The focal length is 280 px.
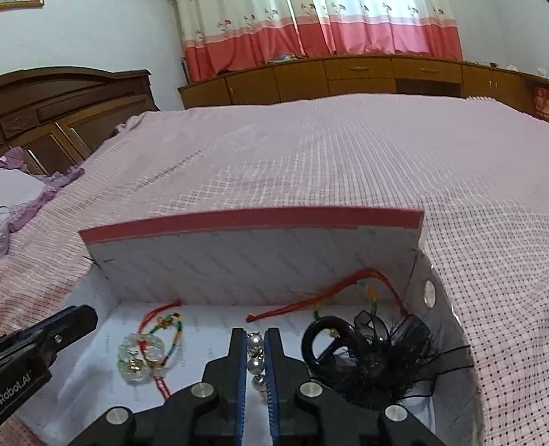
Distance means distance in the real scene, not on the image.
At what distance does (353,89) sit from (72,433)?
2217mm

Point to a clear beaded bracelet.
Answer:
[142, 355]

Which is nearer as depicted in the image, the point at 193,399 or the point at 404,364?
the point at 193,399

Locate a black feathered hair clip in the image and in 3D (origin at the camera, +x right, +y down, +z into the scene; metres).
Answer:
(370, 360), at (0.048, 0.064, 0.117)

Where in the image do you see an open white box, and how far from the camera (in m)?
(207, 269), 0.206 m

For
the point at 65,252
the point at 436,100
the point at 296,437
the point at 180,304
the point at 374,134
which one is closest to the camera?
the point at 296,437

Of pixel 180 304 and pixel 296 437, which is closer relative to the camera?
pixel 296 437

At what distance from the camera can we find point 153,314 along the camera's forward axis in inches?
8.62

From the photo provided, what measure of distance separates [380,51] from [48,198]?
8.187 ft

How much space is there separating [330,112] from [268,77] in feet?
4.456

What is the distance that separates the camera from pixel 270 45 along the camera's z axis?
193.4 centimetres

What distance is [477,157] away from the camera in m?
0.385

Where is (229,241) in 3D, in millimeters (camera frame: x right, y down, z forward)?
(-30, 13, 188)

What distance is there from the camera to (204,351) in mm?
181

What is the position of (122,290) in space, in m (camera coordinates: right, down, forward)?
(-0.148, 0.063, 0.236)

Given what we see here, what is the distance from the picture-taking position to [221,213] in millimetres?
179

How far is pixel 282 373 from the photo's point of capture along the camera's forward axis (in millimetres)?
83

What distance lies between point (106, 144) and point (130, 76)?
0.786m

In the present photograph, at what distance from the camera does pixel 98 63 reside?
3.770 ft

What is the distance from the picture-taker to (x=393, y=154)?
0.429 m
